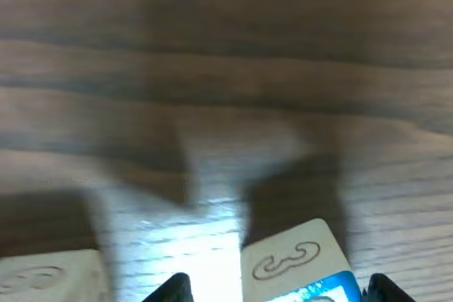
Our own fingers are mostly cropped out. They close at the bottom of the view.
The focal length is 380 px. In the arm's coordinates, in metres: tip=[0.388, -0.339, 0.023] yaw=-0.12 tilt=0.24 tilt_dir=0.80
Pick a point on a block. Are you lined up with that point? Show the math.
Block: at (299, 283)
Where the gripper would land: (271, 295)
Error right in the picture ≈ 0.008 m
Error up in the picture ≈ 0.003 m
Picture right, in the arm's axes = (cos(yaw), sin(yaw)) = (cos(-0.12), sin(-0.12)) = (0.993, -0.120)
Picture up, in the arm's axes = (-sin(yaw), cos(yaw)) = (0.120, 0.993)
Move = error right · picture right + error up · picture up = 0.008 · (0.993, -0.120) + 0.003 · (0.120, 0.993) = (0.008, 0.002) m
Target = tip + move = (0.388, -0.339) + (0.008, 0.002) = (0.396, -0.337) m
Distance to move = √(0.008² + 0.002²) = 0.008 m
Lined up (within 0.02 m)? 0.008 < 0.02, so yes
